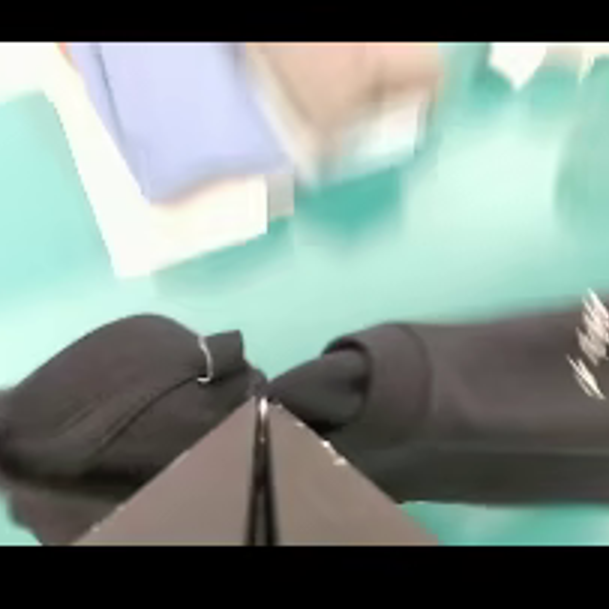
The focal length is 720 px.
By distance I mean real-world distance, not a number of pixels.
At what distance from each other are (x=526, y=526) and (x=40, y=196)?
58.9 centimetres

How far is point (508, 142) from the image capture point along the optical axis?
2.911 ft

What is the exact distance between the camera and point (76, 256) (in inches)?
29.24

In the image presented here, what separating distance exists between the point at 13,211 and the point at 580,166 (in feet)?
2.141

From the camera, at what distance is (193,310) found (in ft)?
2.379

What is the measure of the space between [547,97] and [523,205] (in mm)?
200

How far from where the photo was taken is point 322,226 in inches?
31.38

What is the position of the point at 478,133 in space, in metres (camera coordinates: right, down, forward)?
(0.213, -0.210, 0.893)

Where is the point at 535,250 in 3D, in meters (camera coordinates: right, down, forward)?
(0.249, -0.058, 0.790)

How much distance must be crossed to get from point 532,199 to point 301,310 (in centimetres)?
30.9

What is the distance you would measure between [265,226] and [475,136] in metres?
0.293

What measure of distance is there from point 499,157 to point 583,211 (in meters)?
0.117

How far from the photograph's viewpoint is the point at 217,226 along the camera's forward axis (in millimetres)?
781

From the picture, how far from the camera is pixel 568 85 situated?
0.956m

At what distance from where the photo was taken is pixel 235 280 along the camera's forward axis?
74.8 cm

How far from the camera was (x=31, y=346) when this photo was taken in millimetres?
680

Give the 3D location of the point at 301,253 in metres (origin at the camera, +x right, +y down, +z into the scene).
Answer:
(-0.003, -0.055, 0.773)

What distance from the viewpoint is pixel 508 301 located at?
74.8cm
